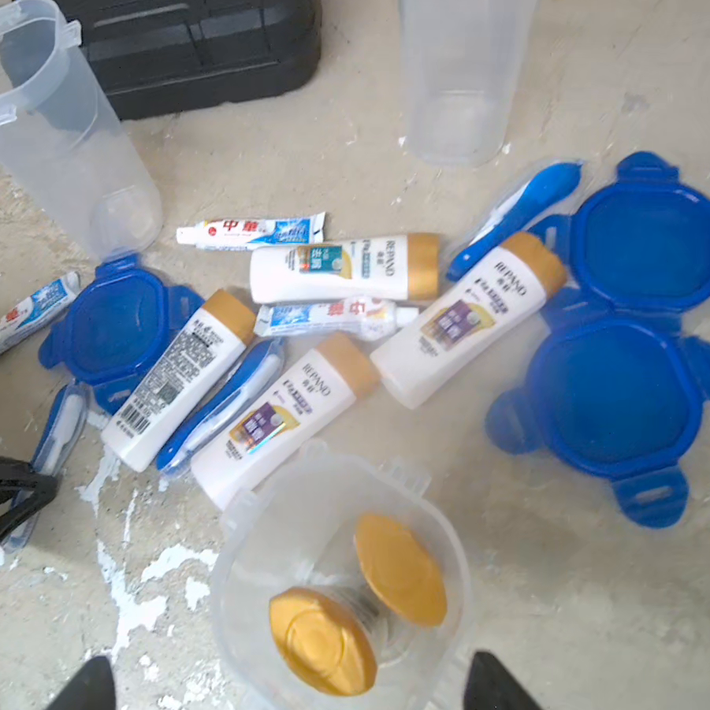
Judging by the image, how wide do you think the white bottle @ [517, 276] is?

about 3.7 cm

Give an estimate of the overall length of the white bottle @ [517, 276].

about 12.1 cm

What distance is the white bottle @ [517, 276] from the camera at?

about 30.7 cm

